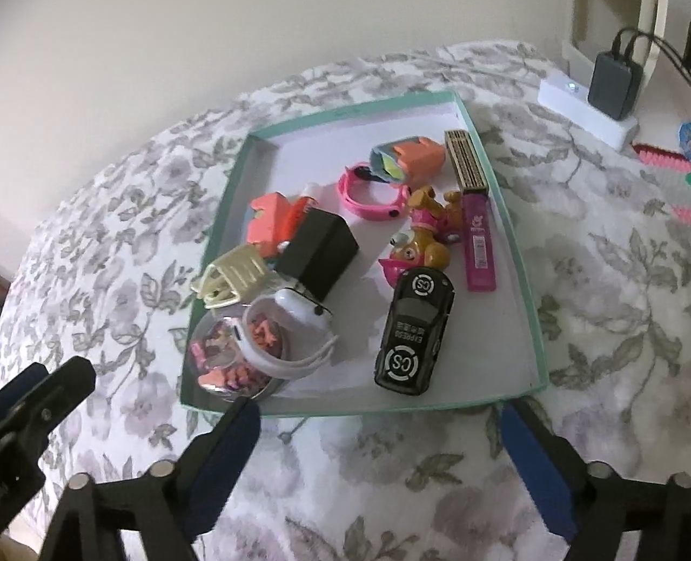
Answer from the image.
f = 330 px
<question>Estimate depth: the point at (584, 120).
Options: 25.6 centimeters | 36.0 centimeters</question>
<answer>25.6 centimeters</answer>
<question>Could you figure out which of the point at (297, 51) and the point at (210, 375) is farther away?
Options: the point at (210, 375) | the point at (297, 51)</question>
<answer>the point at (297, 51)</answer>
<question>Depth to the black toy car at (415, 330), please.
Options: 50.3 centimeters | 29.1 centimeters | 16.8 centimeters | 87.1 centimeters</question>
<answer>16.8 centimeters</answer>
<question>How far off is the teal tray at (529, 305) from whoever took this picture?
Options: 36.6 centimeters | 17.4 centimeters</question>
<answer>17.4 centimeters</answer>
<question>What's the camera's distance to the point at (560, 302)?
Options: 85.4 centimeters | 40.2 centimeters | 181.3 centimeters | 19.0 centimeters</question>
<answer>19.0 centimeters</answer>
<question>The teal tray at (529, 305) to the black toy car at (415, 330), how far?
Options: 3.4 centimeters | 1.6 centimeters | 7.3 centimeters | 15.5 centimeters</question>
<answer>7.3 centimeters</answer>
<question>Tell me how far into the scene the point at (437, 32) sits, measured from the camera.
Options: 88.4 centimeters | 40.6 centimeters | 59.9 centimeters</question>
<answer>40.6 centimeters</answer>
